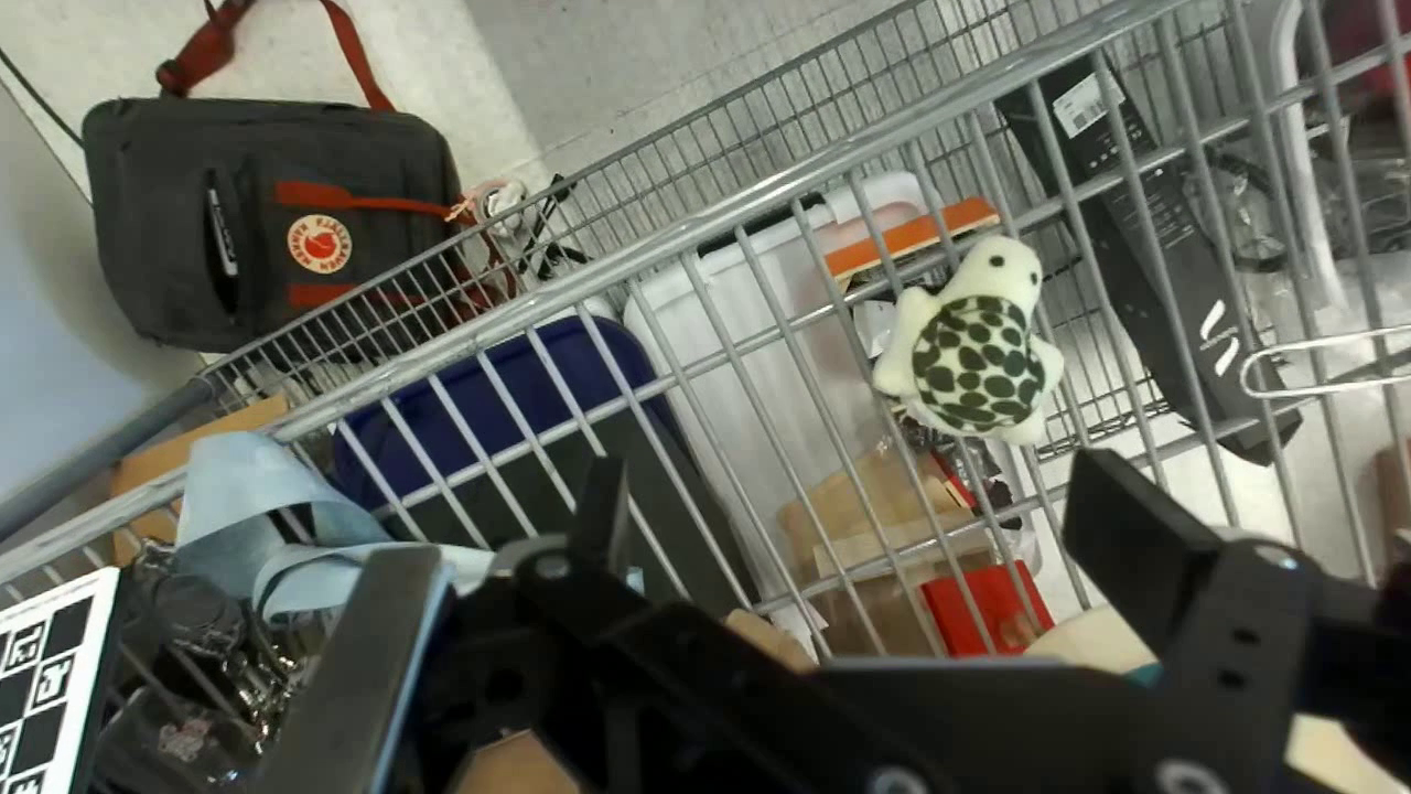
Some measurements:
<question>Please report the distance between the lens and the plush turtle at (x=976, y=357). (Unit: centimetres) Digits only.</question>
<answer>24.7</answer>
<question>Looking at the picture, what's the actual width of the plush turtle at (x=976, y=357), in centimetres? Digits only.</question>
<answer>5.5</answer>
